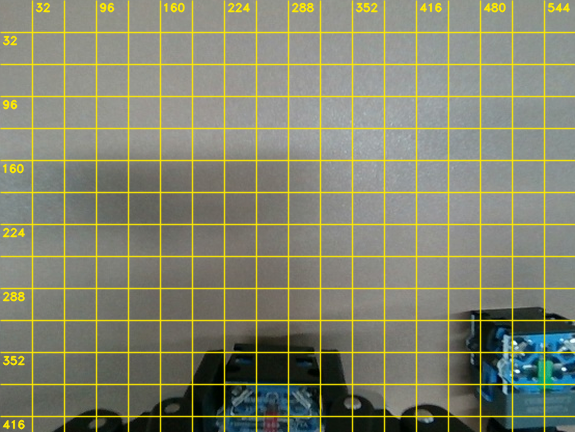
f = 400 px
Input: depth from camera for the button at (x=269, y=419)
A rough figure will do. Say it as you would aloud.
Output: One hundred thirty-six millimetres.
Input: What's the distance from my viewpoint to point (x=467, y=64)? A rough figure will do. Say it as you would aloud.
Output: One hundred sixty millimetres.
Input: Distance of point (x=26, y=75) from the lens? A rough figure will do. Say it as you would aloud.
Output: One hundred fifty-six millimetres.
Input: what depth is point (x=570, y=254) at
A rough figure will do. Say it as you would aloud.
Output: One hundred seventy millimetres.
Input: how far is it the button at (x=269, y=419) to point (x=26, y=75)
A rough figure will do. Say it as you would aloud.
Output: One hundred fifty-six millimetres.
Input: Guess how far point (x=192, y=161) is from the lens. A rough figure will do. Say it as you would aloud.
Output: One hundred sixty-one millimetres.
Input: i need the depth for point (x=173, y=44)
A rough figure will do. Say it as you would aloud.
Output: One hundred fifty-six millimetres.
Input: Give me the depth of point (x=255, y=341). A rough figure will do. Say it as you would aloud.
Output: One hundred seventy millimetres.
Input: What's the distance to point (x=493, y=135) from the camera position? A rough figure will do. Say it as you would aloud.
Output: One hundred sixty-three millimetres.
